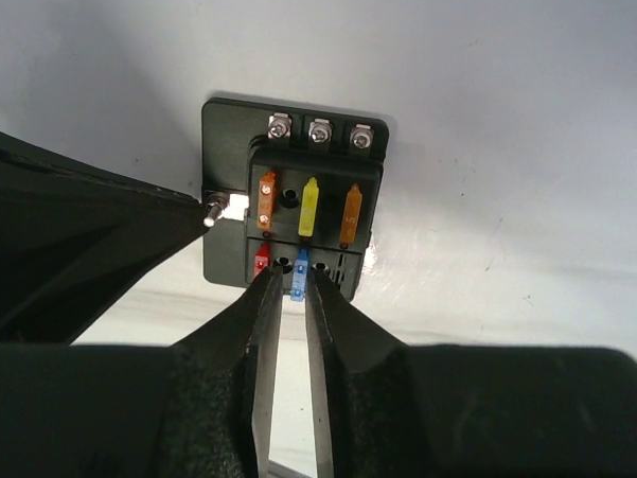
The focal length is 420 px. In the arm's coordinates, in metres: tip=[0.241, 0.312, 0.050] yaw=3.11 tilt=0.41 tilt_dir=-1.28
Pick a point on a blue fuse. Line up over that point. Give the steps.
Blue fuse: at (296, 289)
Spot straight below the gripper: (291, 254)
Error right in the image ≈ 0.002 m
Error up in the image ≈ -0.014 m
Image right, in the arm's axes = (cos(yaw), sin(yaw)) = (cos(3.11), sin(3.11)) = (-1.000, 0.032)
Image up, in the arm's axes = (-sin(yaw), cos(yaw)) = (-0.032, -1.000)
Move = error right · image right + error up · image up = 0.002 · (-1.000, 0.032) + (-0.014) · (-0.032, -1.000) = (-0.002, 0.014) m
New position = tip + move = (0.241, 0.312) + (-0.002, 0.014) = (0.239, 0.326) m
Distance to move = √((-0.002)² + 0.014²) = 0.014 m
Lined up already (within 0.02 m)? 0.014 < 0.02, so yes
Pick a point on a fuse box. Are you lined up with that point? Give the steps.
Fuse box: at (305, 165)
Spot straight below the gripper: (291, 254)
Error right in the image ≈ 0.005 m
Error up in the image ≈ 0.036 m
Image right, in the arm's axes = (cos(yaw), sin(yaw)) = (cos(3.11), sin(3.11)) = (-1.000, 0.032)
Image up, in the arm's axes = (-sin(yaw), cos(yaw)) = (-0.032, -1.000)
Move = error right · image right + error up · image up = 0.005 · (-1.000, 0.032) + 0.036 · (-0.032, -1.000) = (-0.006, -0.036) m
New position = tip + move = (0.241, 0.312) + (-0.006, -0.036) = (0.235, 0.276) m
Distance to move = √((-0.006)² + (-0.036)²) = 0.036 m
Lined up (within 0.02 m)? 0.036 ≥ 0.02, so no
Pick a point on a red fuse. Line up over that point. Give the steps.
Red fuse: at (261, 258)
Spot straight below the gripper: (291, 254)
Error right in the image ≈ -0.011 m
Error up in the image ≈ 0.001 m
Image right, in the arm's axes = (cos(yaw), sin(yaw)) = (cos(3.11), sin(3.11)) = (-1.000, 0.032)
Image up, in the arm's axes = (-sin(yaw), cos(yaw)) = (-0.032, -1.000)
Move = error right · image right + error up · image up = -0.011 · (-1.000, 0.032) + 0.001 · (-0.032, -1.000) = (0.011, -0.001) m
New position = tip + move = (0.241, 0.312) + (0.011, -0.001) = (0.252, 0.311) m
Distance to move = √(0.011² + (-0.001)²) = 0.011 m
Lined up already (within 0.02 m)? 0.011 < 0.02, so yes
